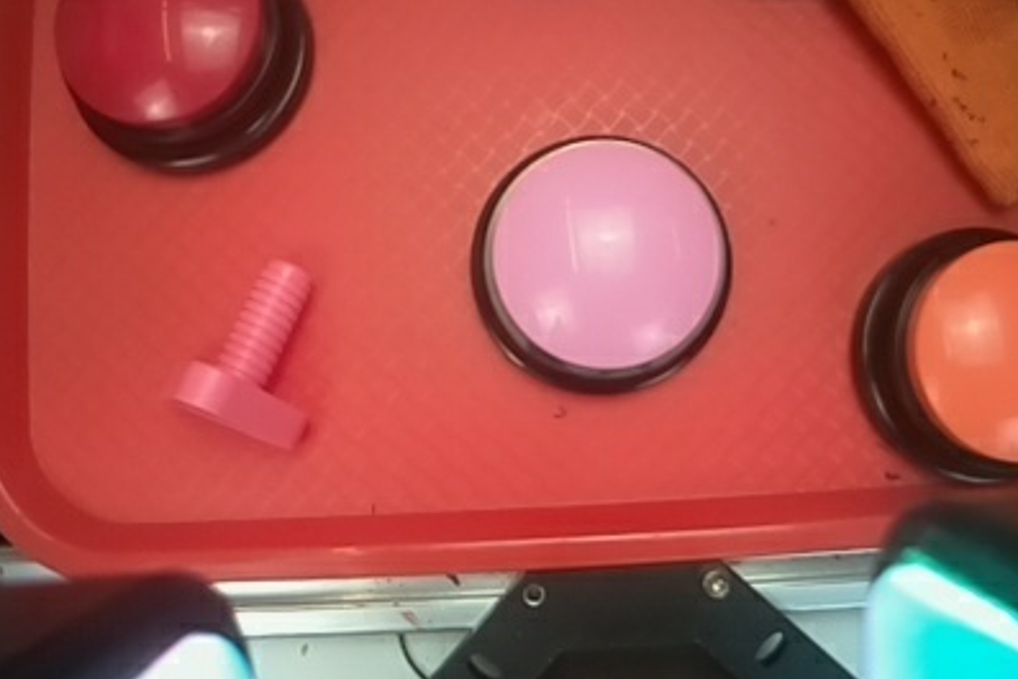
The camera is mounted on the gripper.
> Looking at the picture, what's the actual width of the pink button located at (598, 260), in centimeters? Roughly is fine.
Approx. 8cm
> Estimate how far from the lens the pink bolt located at (252, 354) is. Answer in centimeters. Roughly is fine.
Approx. 27cm
